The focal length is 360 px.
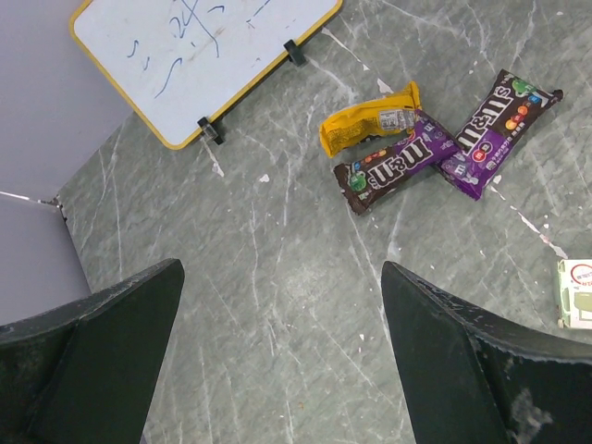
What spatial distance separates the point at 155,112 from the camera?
0.48 meters

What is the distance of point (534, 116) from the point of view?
32.4 cm

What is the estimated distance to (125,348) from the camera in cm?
10.1

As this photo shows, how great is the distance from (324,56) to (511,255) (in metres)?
0.32

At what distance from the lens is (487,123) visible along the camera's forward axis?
0.34 m

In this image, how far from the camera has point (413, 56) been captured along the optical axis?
0.41 m

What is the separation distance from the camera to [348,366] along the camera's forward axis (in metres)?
0.37

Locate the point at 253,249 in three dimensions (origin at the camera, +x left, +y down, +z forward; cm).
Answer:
(5.1, 3.1, 44.7)

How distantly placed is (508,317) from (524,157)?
0.15 metres

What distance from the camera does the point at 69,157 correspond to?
60.7 cm

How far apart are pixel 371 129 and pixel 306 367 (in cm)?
26.7

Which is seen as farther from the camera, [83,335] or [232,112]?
[232,112]

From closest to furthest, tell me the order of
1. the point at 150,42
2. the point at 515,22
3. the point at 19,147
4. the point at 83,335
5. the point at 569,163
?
the point at 83,335, the point at 569,163, the point at 515,22, the point at 150,42, the point at 19,147

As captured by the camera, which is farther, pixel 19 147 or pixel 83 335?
pixel 19 147

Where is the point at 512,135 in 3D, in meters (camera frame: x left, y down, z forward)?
(-0.200, -0.082, 0.330)

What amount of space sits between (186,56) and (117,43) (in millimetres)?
92

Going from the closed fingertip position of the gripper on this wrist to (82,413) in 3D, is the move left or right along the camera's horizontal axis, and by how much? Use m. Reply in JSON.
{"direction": "left", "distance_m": 0.049}

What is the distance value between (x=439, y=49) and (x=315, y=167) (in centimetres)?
18.9

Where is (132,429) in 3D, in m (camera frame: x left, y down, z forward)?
(0.048, 0.061, 0.106)

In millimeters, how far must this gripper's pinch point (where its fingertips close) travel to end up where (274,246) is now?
288

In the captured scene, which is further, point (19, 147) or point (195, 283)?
point (19, 147)

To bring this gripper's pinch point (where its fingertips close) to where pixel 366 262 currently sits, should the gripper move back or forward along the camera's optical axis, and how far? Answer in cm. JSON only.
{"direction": "forward", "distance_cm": 23.7}

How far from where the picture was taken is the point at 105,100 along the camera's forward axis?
22.23 inches

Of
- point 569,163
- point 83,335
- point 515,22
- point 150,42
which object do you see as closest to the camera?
point 83,335

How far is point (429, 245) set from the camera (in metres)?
0.36

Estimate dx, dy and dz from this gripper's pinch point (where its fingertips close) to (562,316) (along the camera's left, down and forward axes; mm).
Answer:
(-209, 54, 132)

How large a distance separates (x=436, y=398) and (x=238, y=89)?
0.45 metres
